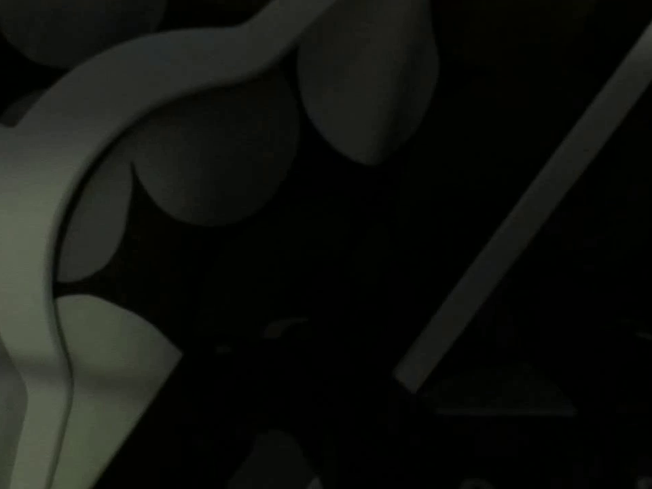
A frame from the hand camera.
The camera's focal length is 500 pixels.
Where along the depth axis is point (283, 36), counting from the camera? (in mm)
137mm.
Distance of point (619, 125) from camera < 300mm?
Yes.
Give me the range from the camera to point (264, 122). (in mm)
142mm.
camera to point (526, 376) distance pls
(in mm)
143mm.
What depth would a depth sensor at the camera report for point (53, 138)? (in mm)
145mm.
how far away is point (53, 138) from point (619, 125)
(in mm)
158mm.
how far away is point (168, 188) from the camera in this shot
(in mm)
146mm.
